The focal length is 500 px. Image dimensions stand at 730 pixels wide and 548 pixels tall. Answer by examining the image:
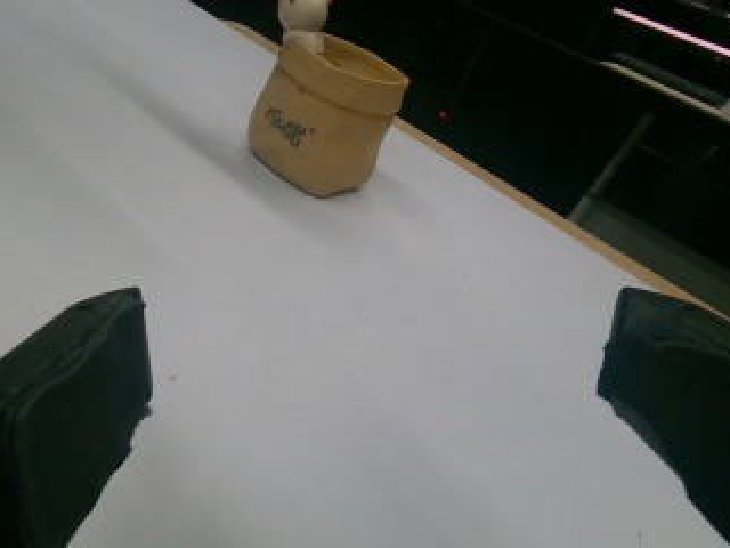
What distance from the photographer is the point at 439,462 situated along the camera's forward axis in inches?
7.06

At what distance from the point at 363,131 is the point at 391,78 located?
4.7 centimetres

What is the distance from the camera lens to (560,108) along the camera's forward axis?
1612 millimetres

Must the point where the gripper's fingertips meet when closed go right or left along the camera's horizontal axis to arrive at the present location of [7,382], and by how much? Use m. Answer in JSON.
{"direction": "left", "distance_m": 0.046}

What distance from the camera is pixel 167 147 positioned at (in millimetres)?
287

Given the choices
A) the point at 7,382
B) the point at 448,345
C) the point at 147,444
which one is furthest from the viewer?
the point at 448,345

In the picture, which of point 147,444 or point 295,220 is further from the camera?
point 295,220

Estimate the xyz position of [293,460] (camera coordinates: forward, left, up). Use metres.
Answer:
(0.157, 0.023, -0.060)

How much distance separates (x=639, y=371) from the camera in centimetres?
8.3

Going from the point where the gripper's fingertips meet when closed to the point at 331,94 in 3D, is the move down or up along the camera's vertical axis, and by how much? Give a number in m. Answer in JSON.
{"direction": "up", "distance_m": 0.104}

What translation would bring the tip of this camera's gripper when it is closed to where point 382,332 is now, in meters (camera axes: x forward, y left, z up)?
(0.113, -0.006, -0.020)

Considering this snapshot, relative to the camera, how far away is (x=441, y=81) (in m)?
1.90

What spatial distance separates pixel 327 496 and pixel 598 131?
1.63 meters

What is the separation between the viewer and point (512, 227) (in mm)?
384

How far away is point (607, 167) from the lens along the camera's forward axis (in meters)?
1.51

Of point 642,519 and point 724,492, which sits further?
point 642,519

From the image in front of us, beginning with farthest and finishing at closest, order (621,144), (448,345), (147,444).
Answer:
(621,144) → (448,345) → (147,444)

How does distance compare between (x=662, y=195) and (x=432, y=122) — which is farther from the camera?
(x=432, y=122)

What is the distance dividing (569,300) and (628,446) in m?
0.11

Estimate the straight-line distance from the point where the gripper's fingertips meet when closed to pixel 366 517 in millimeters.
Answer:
78

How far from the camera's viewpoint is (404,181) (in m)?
0.38

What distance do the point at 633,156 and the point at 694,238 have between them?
30.9 cm

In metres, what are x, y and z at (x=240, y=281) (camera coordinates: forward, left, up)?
(0.217, 0.055, -0.003)

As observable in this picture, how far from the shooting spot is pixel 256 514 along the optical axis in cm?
13.9

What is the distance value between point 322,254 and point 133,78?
0.708 feet

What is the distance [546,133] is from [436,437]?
164.7 cm

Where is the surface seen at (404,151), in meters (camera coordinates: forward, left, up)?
(0.437, -0.034, 0.107)
